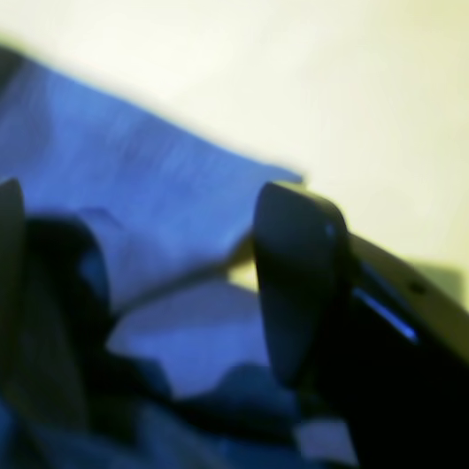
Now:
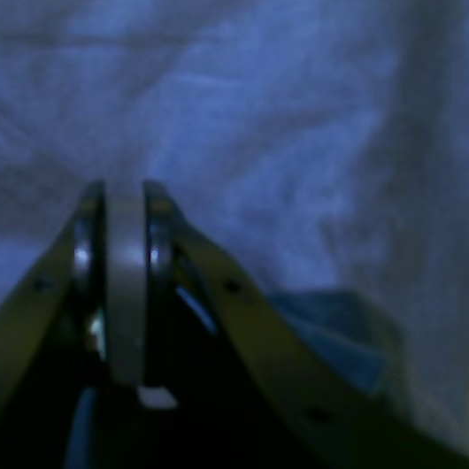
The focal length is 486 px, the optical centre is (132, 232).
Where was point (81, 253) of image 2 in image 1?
moved
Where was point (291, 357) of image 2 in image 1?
on the gripper
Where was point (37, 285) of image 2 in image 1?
on the gripper
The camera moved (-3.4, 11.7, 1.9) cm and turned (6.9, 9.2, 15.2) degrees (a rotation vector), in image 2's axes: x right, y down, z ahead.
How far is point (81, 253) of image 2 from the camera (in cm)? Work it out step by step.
Same point in image 1: it moved, so can't triangulate
Depth ≈ 9.2 cm
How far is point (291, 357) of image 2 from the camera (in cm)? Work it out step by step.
Same point in image 1: it moves with the camera, so can't triangulate
Depth ≈ 6.8 cm
